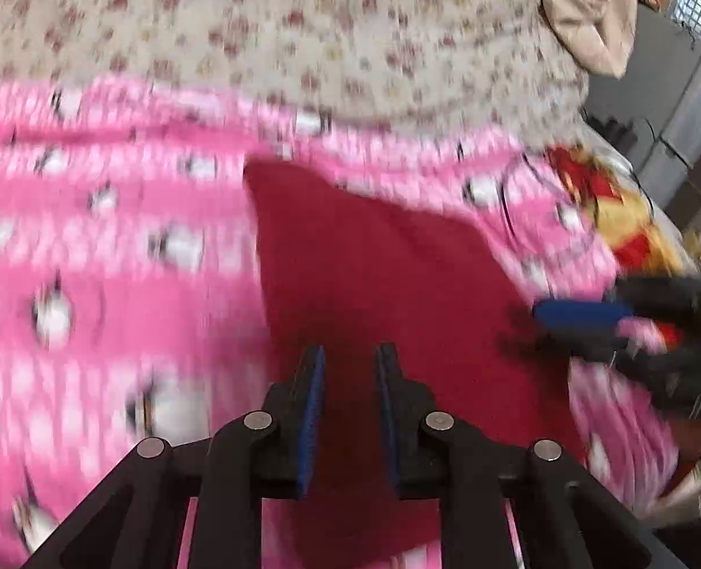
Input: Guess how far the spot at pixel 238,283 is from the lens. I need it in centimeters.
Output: Approximately 24.1 cm.
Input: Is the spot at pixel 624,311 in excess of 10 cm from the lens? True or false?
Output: True.
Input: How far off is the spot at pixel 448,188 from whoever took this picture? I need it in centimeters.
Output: Approximately 45.4 cm.
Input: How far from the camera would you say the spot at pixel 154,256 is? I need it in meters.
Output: Approximately 0.236 m.
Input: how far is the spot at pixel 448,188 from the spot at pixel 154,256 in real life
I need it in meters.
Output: Approximately 0.372 m.
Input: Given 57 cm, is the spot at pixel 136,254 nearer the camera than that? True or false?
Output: True.
